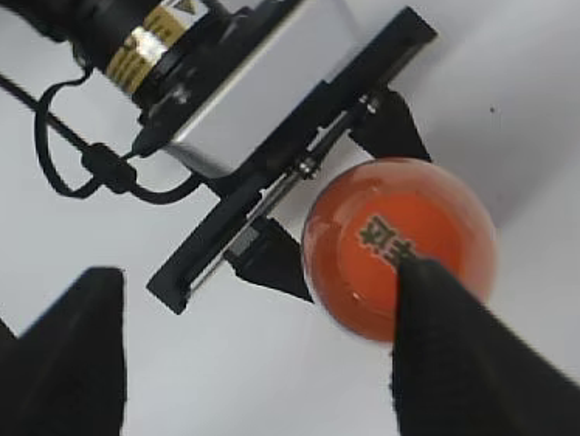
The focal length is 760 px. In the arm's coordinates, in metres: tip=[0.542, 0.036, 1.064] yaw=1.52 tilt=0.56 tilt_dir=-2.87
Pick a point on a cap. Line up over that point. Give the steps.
Cap: pixel (394, 239)
Going straight down, the gripper lands at: (318, 287)
Error right in the image ≈ 0.020 m
Error up in the image ≈ 0.013 m
Image right, in the arm's axes = (cos(yaw), sin(yaw)) = (cos(1.52), sin(1.52)) = (0.051, 0.999)
Image up, in the arm's axes = (-sin(yaw), cos(yaw)) = (-0.999, 0.051)
Move = error right * image right + error up * image up = 0.020 * (0.051, 0.999) + 0.013 * (-0.999, 0.051) = (-0.012, 0.021) m
Goal = tip + move = (0.542, 0.036) + (-0.012, 0.021) = (0.530, 0.057) m
Distance to move = sqrt((-0.012)^2 + 0.021^2) = 0.024 m
Lined up to begin with (within 0.02 m)? 0.024 >= 0.02, so no
